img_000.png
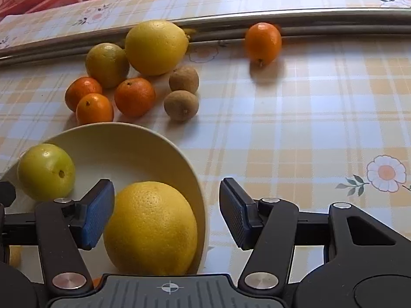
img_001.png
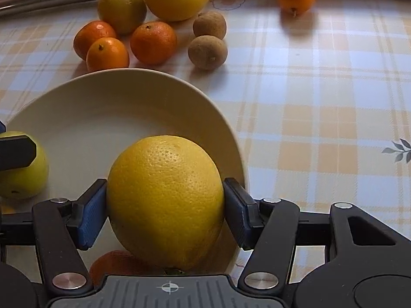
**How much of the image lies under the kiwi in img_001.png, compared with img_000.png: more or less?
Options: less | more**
more

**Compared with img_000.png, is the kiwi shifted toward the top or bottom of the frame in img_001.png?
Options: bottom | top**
top

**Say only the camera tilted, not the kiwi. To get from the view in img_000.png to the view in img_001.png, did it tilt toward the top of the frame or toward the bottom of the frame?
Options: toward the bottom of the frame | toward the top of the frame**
toward the bottom of the frame

